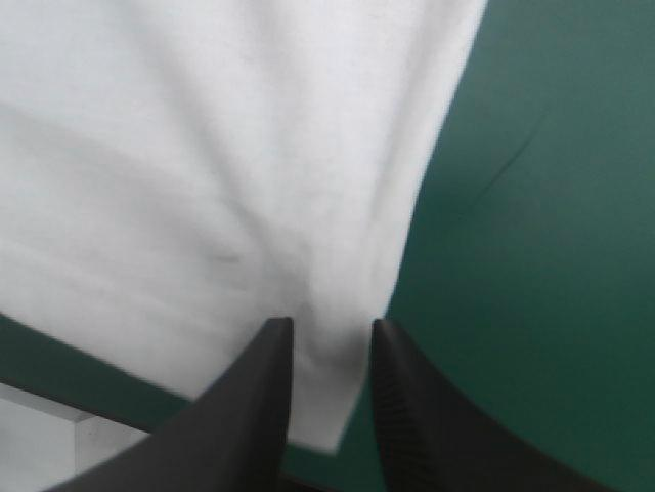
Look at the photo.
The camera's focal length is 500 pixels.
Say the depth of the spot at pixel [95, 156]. Around 6.1 in
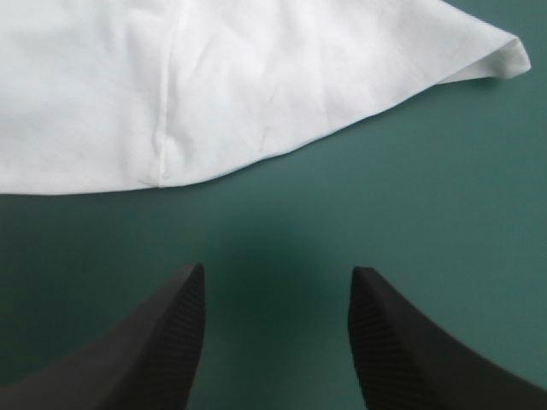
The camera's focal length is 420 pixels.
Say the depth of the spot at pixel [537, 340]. Around 8.0 in
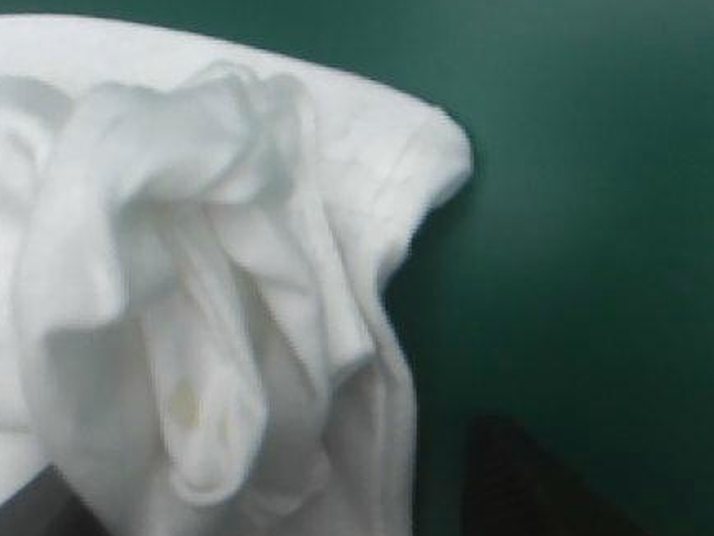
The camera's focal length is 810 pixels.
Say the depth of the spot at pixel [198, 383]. Around 4.0 in
